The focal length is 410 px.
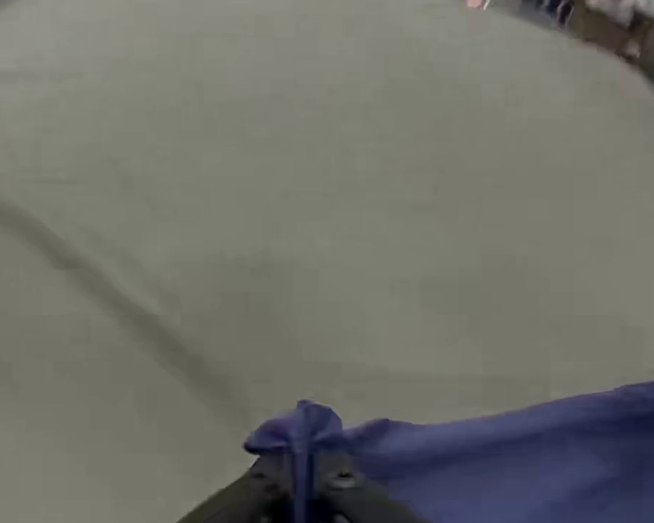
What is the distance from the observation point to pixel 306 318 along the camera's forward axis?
26.0 cm

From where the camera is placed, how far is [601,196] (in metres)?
0.433

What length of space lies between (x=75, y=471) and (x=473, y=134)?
489 millimetres

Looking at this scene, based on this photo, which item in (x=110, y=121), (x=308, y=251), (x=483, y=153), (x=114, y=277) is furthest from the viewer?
(x=483, y=153)

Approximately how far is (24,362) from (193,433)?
11.7 centimetres

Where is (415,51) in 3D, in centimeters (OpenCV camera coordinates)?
(14.4, -33.4, 59.6)

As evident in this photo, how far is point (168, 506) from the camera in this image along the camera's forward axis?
17.4 centimetres

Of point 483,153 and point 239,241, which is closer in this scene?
point 239,241

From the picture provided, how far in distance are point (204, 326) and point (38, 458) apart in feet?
0.419

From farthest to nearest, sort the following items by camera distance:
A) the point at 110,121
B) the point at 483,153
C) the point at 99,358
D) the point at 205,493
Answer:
the point at 483,153 → the point at 110,121 → the point at 99,358 → the point at 205,493

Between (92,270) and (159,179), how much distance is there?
0.333ft

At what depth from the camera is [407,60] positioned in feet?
1.853

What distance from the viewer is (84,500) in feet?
0.539

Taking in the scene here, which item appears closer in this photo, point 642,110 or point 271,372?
point 271,372

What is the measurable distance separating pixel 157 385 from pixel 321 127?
0.959 ft

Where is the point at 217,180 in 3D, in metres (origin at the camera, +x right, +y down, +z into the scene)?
(-0.090, -0.067, 0.326)

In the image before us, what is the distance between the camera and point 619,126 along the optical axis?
0.614 meters

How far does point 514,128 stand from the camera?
488mm

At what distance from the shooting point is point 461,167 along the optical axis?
0.400 meters

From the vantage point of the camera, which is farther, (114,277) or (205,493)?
(114,277)

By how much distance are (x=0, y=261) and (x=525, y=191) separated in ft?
1.578

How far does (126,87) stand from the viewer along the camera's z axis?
1.330ft

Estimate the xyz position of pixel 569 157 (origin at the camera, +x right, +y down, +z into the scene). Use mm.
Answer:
(319, -136, 474)
